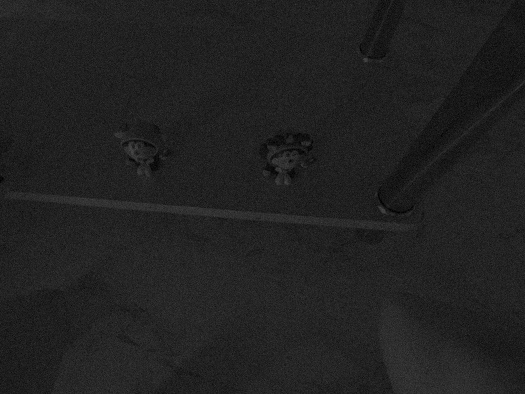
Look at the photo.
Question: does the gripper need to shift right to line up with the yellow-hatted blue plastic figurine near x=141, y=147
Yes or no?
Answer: no

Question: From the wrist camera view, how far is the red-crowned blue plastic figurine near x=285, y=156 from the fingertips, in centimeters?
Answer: 18.3 centimetres in a straight line.

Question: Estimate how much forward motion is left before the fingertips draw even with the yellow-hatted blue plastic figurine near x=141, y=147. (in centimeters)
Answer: 18.3 centimetres from the fingertips.

